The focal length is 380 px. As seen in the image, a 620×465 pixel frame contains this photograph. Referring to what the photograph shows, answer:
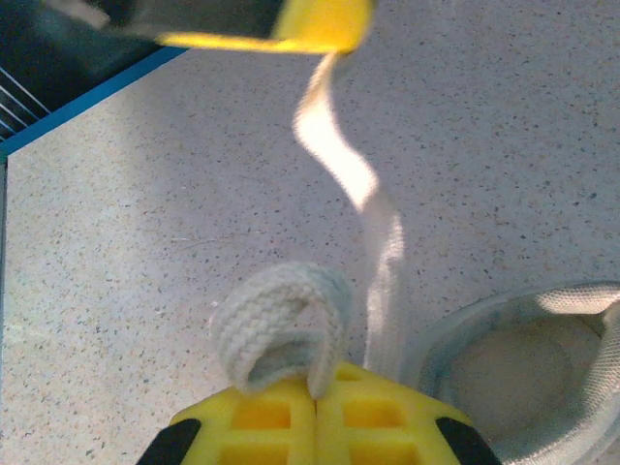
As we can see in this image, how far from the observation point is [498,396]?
19.7cm

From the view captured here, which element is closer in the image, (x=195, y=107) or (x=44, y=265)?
(x=44, y=265)

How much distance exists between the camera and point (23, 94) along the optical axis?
491 mm

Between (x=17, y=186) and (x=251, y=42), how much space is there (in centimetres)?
45.8

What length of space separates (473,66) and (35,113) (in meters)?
0.549

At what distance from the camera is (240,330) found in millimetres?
62

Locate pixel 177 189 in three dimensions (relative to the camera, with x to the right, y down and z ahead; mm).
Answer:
(-124, -44, 350)

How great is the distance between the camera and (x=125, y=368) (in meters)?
0.270

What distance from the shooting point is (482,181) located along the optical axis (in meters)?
0.266

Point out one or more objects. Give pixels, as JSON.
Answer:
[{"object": "laces", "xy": [373, 208]}]

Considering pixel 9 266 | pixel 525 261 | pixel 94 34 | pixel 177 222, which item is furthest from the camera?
pixel 94 34

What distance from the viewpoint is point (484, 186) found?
0.264m

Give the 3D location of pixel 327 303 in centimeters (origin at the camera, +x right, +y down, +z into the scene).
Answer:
(0.3, 1.1, 6.1)

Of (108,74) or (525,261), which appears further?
(108,74)

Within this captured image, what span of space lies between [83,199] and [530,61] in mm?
431

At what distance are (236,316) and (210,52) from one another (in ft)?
1.553

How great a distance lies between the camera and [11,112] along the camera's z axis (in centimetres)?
49.8

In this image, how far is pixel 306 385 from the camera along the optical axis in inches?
2.93
